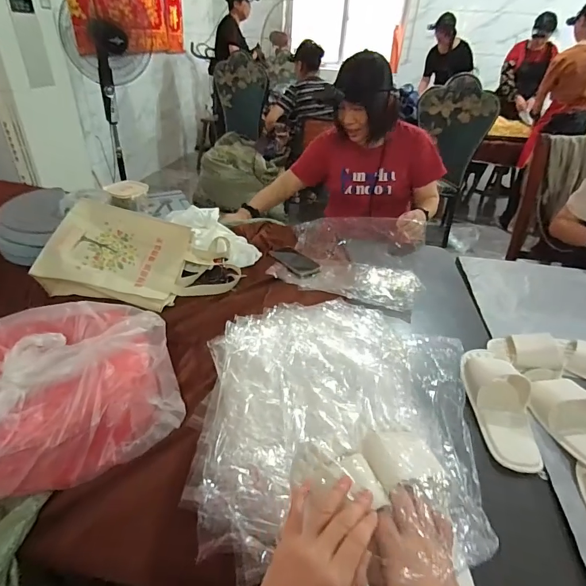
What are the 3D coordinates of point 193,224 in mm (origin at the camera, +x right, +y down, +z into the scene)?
(-268, -184, 1028)

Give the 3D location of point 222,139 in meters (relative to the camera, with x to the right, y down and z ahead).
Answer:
(-0.468, -1.018, 2.546)

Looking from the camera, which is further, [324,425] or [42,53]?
[42,53]

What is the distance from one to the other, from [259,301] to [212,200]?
6.040 ft

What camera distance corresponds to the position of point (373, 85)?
111.7cm

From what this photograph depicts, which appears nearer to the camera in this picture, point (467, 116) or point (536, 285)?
point (536, 285)

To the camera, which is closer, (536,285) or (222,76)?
(536,285)

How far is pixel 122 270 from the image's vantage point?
0.88 meters

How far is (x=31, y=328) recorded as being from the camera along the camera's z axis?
565mm

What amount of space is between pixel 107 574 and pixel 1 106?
6.149 feet

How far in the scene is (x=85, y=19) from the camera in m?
2.12

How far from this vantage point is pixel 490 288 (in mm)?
1027

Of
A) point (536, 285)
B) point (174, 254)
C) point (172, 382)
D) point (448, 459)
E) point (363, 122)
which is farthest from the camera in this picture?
point (363, 122)

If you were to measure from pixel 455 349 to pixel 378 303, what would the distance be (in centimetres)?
33.1

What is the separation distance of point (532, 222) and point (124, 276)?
1.46 m

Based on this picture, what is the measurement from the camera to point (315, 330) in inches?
28.24

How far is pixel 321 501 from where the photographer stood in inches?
15.94

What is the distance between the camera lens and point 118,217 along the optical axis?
937 mm

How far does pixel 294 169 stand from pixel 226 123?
1531mm

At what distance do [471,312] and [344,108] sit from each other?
2.279 ft

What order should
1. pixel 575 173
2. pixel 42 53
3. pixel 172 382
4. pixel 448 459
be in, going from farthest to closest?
pixel 42 53, pixel 575 173, pixel 172 382, pixel 448 459

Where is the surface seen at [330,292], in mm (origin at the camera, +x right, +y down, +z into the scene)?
(91, -1, 937)

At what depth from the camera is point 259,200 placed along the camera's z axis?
1.34 meters
